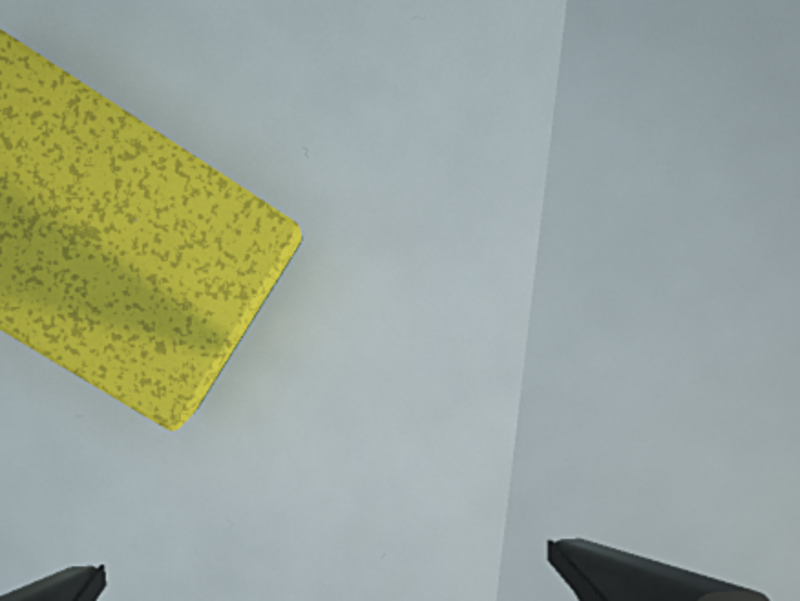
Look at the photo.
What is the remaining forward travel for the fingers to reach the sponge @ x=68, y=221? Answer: 0.05 metres
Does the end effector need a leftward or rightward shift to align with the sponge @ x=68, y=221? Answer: left
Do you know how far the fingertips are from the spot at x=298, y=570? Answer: 0.09 metres
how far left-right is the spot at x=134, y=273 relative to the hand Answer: left: 0.05 metres
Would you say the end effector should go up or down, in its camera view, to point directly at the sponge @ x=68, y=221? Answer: up
